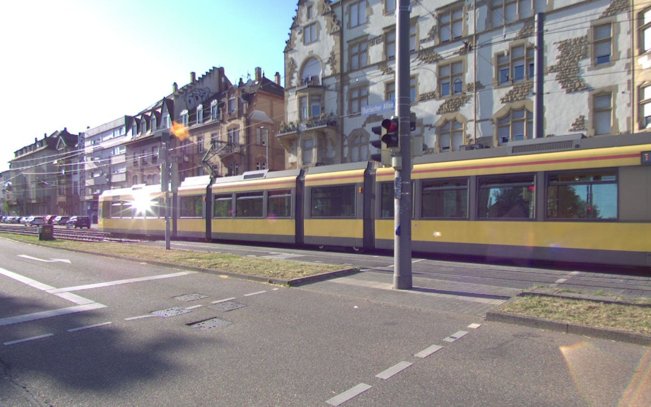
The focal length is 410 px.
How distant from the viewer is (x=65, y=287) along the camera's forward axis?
28.0 ft

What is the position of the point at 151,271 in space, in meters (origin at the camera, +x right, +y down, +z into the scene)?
(-4.68, 1.78, 10.89)

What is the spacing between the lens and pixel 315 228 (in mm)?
15791

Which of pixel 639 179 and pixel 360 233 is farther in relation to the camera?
pixel 360 233

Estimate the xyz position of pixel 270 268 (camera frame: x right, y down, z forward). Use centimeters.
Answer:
(-134, 155, 989)

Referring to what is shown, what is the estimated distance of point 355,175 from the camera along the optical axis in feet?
48.1

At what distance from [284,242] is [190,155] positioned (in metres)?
35.8

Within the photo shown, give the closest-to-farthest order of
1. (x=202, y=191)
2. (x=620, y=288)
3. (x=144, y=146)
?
1. (x=620, y=288)
2. (x=202, y=191)
3. (x=144, y=146)

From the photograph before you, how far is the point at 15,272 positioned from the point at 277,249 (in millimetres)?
8973

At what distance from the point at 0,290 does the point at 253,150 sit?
34.4 meters

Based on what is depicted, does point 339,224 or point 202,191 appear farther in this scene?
point 202,191

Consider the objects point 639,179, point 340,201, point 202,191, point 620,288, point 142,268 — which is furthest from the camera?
point 202,191

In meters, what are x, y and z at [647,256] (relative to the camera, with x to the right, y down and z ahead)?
(7.26, 1.17, 9.22)

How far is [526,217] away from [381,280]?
4.83 metres

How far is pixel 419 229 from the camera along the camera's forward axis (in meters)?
12.9

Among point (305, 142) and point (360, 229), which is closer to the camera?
point (360, 229)

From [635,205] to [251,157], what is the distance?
36.0 m

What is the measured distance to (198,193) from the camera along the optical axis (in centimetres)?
2145

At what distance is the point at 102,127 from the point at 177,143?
24120 mm

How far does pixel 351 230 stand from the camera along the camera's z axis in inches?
578

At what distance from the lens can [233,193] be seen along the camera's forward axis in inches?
770

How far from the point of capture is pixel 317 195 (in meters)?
15.8

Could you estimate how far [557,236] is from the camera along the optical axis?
1038cm
